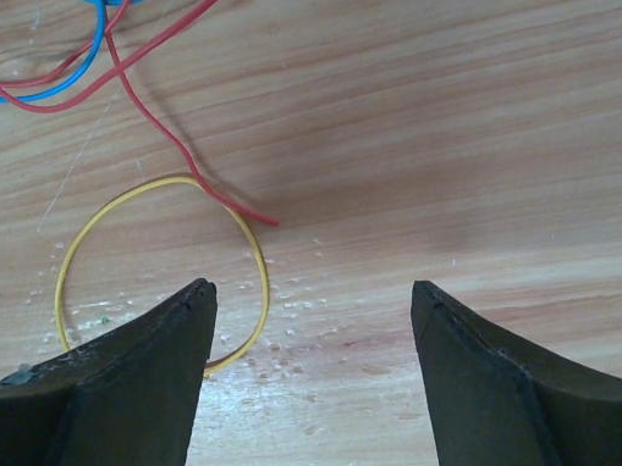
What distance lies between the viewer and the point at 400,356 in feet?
0.575

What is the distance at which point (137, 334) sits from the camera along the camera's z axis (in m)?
0.099

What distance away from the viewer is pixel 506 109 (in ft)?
0.497

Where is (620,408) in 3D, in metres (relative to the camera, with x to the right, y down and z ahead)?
(0.032, 0.018, 0.048)

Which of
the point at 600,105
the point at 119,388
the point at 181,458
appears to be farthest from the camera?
the point at 600,105

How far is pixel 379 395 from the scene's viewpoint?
0.180 m

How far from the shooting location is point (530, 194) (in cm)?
15.8

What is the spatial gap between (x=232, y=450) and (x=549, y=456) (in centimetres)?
15.3

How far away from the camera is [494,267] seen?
16.5cm

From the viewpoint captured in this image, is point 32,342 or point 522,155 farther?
point 32,342

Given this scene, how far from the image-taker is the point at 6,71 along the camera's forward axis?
0.159 meters

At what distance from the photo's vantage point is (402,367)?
0.176 meters

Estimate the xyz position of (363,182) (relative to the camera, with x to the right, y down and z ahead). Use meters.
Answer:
(0.018, -0.017, 0.160)

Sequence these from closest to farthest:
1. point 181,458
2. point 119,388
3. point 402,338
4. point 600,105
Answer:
1. point 119,388
2. point 181,458
3. point 600,105
4. point 402,338

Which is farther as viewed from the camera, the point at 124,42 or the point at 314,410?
the point at 314,410

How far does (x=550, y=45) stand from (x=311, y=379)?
5.54 inches

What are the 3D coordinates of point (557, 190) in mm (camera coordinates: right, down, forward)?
(82, -14, 157)

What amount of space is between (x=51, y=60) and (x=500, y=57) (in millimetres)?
146

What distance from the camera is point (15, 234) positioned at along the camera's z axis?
173mm

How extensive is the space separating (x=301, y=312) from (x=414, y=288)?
0.140 feet

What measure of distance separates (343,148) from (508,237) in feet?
0.211

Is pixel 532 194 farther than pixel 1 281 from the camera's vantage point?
No
